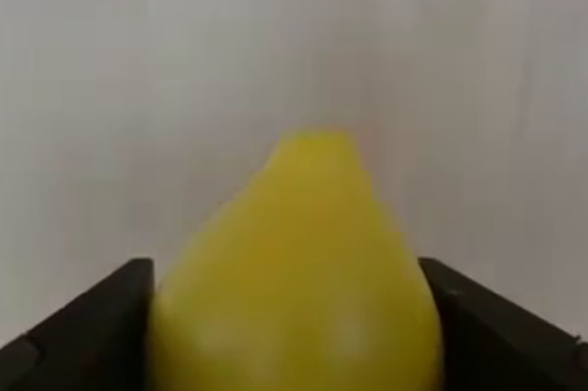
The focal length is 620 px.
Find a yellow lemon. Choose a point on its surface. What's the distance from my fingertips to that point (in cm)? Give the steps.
Where the fingertips would meet: pixel (281, 292), depth ≈ 11.0 cm
Yellow lemon: pixel (292, 340), depth ≈ 7.4 cm
Forward = object depth - fingertip depth = 7.4 - 11.0 = -3.6 cm
Right of the fingertips ≈ -0.2 cm
Down from the fingertips ≈ 0.0 cm
Distance = √(forward² + right² + down²) = √((-3.6)² + (-0.2)² + 0.0²) = 3.6 cm
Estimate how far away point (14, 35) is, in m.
0.13
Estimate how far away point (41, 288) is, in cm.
14.0
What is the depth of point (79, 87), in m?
0.13
